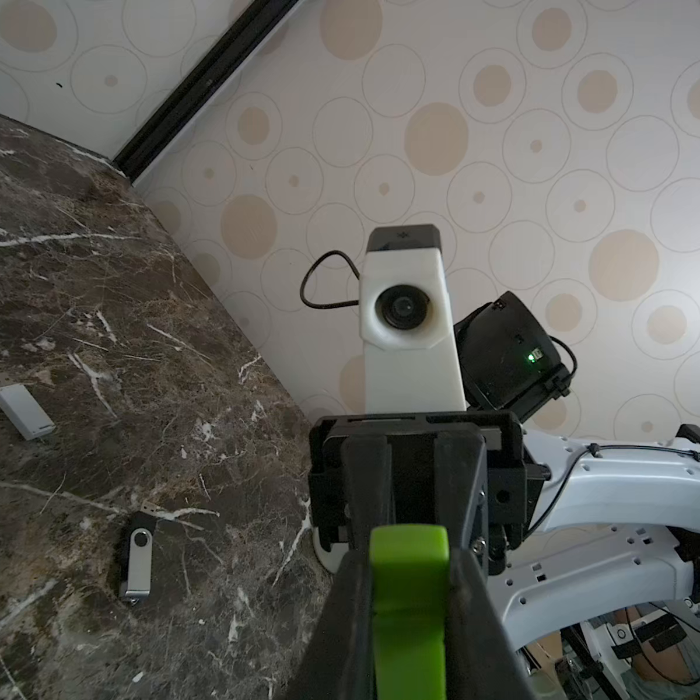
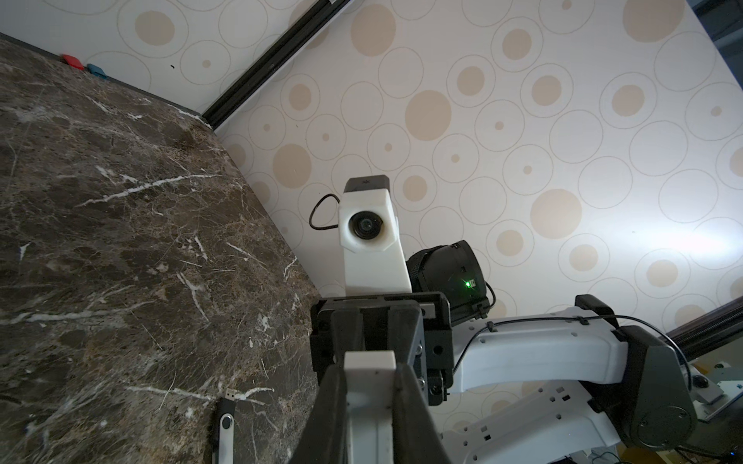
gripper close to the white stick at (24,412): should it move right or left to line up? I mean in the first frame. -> Left
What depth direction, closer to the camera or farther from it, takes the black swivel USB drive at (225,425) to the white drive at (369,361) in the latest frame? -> Closer
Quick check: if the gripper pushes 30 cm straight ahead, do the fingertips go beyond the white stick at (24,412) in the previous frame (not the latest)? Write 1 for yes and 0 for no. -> 1
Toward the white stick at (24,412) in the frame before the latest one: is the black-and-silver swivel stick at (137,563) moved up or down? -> Up
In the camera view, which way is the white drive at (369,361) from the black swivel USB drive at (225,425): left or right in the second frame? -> Right
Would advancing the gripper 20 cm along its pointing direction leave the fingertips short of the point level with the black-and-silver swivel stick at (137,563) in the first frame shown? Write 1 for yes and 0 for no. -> 0
